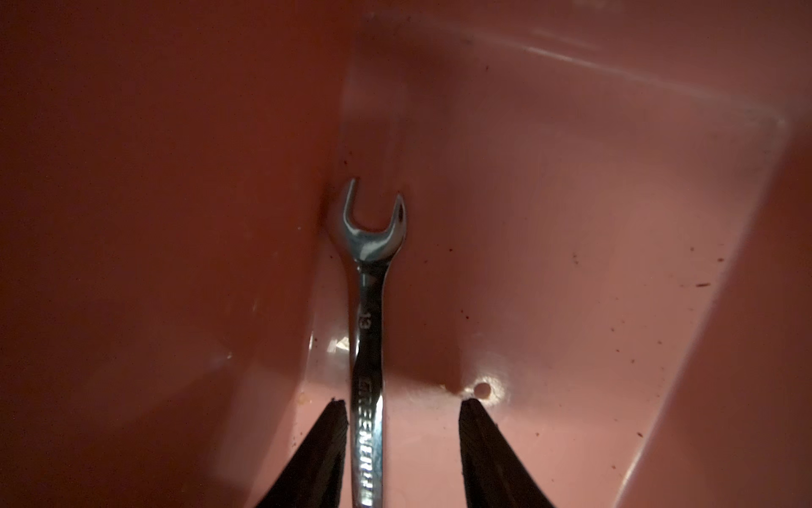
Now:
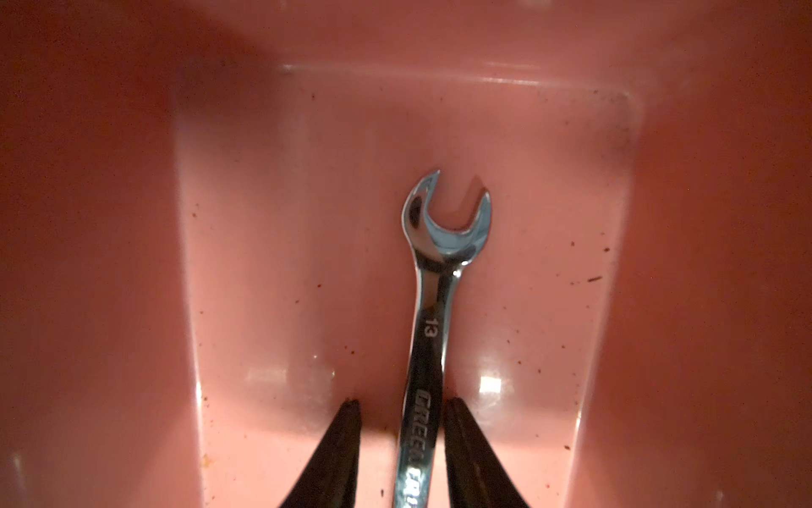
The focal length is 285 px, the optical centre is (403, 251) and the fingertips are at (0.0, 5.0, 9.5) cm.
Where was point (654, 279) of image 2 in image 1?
[769, 292]
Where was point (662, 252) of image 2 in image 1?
[782, 269]
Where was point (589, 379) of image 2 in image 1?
[676, 376]
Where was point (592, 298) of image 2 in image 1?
[697, 302]
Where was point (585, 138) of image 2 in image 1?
[728, 153]
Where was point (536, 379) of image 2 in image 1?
[628, 368]
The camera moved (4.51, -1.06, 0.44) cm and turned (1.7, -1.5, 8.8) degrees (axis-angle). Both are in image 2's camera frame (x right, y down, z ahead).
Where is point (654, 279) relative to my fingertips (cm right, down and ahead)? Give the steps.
Same point in image 1: (769, 292)
Lens distortion: small
Without the rotation = (769, 292) rotated by (-1.7, 1.5, -8.8) degrees = (793, 243)
Parallax in x = 793 - 654 = 139 px
Pixels from centre = 793 - 403 = 390 px
Depth = (focal length × move right - pixels from centre × move ahead) / parallax = (285 × 4.51 - 390 × 0.44) / 139 = (1285.35 - 171.6) / 139 = 1113.75 / 139 = 8.0 cm
Right of the camera = (x - centre x) × depth / focal length = (654 - 403) × 8.0 / 285 = 7.0 cm
Down from the camera = (y - centre y) × depth / focal length = (279 - 251) × 8.0 / 285 = 0.8 cm
From the fingertips = (right, down, depth) - fingertips = (7.0, 0.8, 8.0) - (0.0, 5.0, 9.5) = (7.0, -4.2, -1.5) cm
Between the fingers? no
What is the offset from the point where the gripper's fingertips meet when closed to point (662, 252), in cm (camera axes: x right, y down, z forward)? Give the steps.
Same point in image 1: (782, 269)
Lens distortion: small
Without the rotation = (782, 269) rotated by (-1.7, 1.5, -8.8) degrees = (802, 217)
Parallax in x = 802 - 662 = 140 px
Pixels from centre = 802 - 403 = 399 px
Depth = (focal length × move right - pixels from centre × move ahead) / parallax = (285 × 4.51 - 399 × 0.44) / 140 = (1285.35 - 175.56) / 140 = 1109.79 / 140 = 7.9 cm
Right of the camera = (x - centre x) × depth / focal length = (662 - 403) × 7.9 / 285 = 7.2 cm
Down from the camera = (y - centre y) × depth / focal length = (252 - 251) × 7.9 / 285 = 0.0 cm
From the fingertips = (right, down, depth) - fingertips = (7.2, 0.0, 7.9) - (0.0, 5.0, 9.5) = (7.2, -5.0, -1.6) cm
Between the fingers? no
